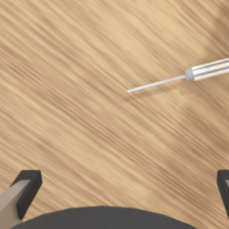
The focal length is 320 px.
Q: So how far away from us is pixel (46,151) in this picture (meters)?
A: Approximately 0.470 m.
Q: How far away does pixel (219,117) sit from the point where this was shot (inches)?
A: Somewhere near 16.4 in.
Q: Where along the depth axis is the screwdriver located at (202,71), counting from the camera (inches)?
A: That's 15.1 in.
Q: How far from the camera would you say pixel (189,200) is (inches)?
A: I'd say 18.3 in.
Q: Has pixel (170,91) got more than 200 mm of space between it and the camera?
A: Yes.
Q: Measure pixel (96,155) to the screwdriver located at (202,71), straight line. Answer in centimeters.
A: About 19.0 cm, straight-line.
